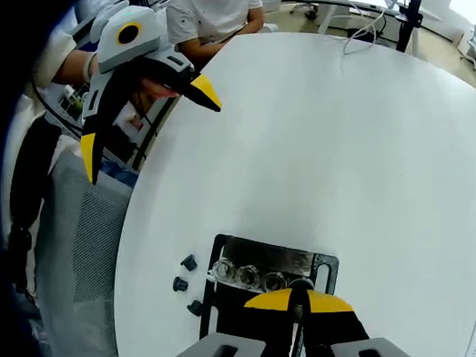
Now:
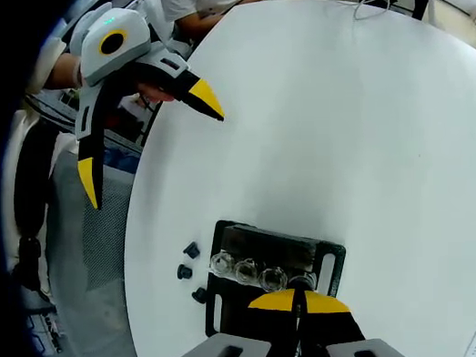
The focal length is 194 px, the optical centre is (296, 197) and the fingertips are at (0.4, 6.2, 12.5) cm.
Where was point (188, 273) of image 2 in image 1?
[183, 286]
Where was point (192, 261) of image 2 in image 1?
[189, 274]
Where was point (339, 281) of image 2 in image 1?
[333, 289]
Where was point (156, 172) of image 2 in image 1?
[153, 184]
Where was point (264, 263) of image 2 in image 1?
[266, 267]
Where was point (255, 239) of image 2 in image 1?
[256, 247]
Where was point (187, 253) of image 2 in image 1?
[184, 265]
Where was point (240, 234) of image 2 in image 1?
[241, 243]
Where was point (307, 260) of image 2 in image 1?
[305, 266]
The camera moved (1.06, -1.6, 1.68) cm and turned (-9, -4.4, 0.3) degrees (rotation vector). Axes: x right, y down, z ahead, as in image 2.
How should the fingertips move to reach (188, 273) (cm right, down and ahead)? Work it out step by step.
Same point in image 1: (183, 286)
Lens distortion: too large to triangulate
Depth ≈ 18.4 cm
Right of the camera ≈ -12.3 cm
Down from the camera ≈ 8.8 cm
From the fingertips = (right, down, depth) − fingertips = (-12.3, 8.8, 18.4) − (0.4, 6.2, 12.5) = (-12.7, 2.6, 5.9) cm
Would closing now pinch that exact spot? no
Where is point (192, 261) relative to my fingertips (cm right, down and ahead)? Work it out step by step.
Same point in image 1: (189, 274)
Lens distortion: too large to triangulate
Depth ≈ 19.1 cm
Right of the camera ≈ -11.9 cm
Down from the camera ≈ 7.4 cm
From the fingertips = (right, down, depth) − fingertips = (-11.9, 7.4, 19.1) − (0.4, 6.2, 12.5) = (-12.3, 1.2, 6.6) cm
Would closing now pinch that exact spot? no
